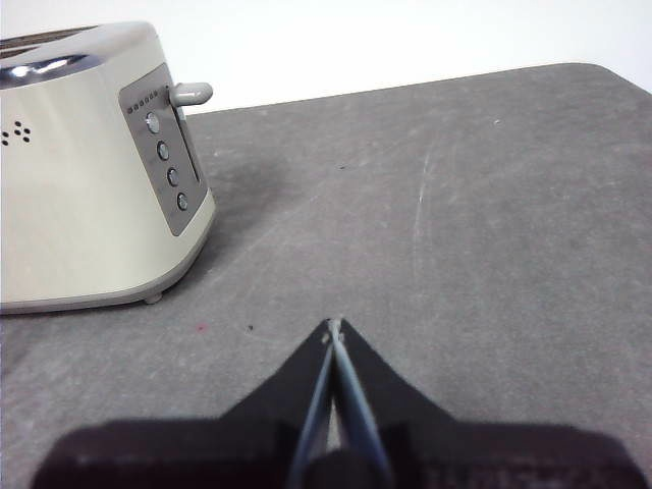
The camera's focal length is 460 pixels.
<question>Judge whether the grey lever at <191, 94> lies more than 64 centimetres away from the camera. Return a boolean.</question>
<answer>false</answer>
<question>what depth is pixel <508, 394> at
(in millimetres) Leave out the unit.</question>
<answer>248</answer>
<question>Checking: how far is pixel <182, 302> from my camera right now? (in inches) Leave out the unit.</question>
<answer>14</answer>
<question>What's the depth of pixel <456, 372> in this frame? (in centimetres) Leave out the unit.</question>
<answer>27</answer>
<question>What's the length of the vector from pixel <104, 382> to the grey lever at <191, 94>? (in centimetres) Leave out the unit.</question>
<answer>21</answer>
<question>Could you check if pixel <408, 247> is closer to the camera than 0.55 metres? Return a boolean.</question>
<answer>true</answer>
